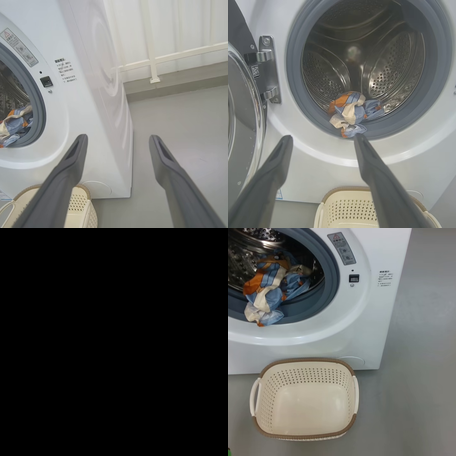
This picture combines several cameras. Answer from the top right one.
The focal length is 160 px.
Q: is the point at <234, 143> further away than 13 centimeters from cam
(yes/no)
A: Yes.
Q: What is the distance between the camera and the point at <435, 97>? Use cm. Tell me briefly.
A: About 36.0 centimeters from the camera.
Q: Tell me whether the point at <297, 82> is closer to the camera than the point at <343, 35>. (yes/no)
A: Yes.
